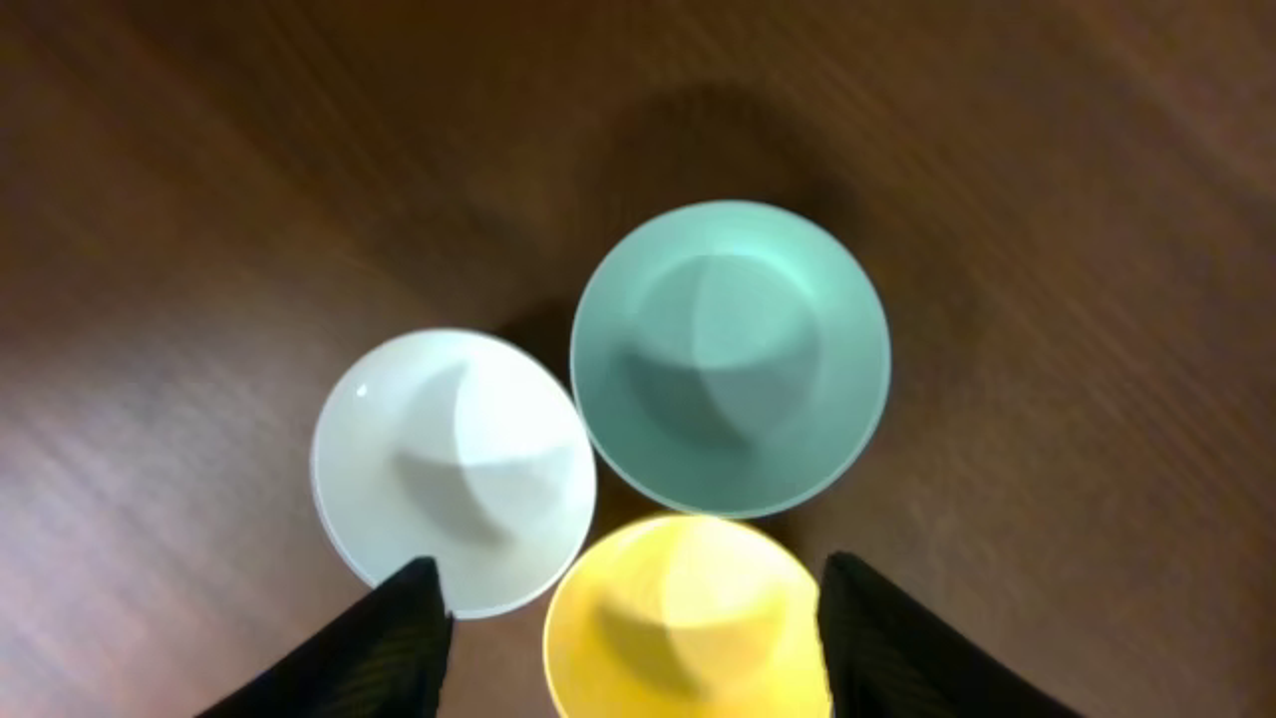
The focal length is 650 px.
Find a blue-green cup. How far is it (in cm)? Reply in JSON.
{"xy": [732, 340], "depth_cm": 29.1}
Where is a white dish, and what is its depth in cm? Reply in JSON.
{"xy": [453, 479], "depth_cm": 31.1}
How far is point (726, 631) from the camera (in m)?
0.303
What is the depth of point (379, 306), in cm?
31.0
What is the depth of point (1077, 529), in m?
0.283
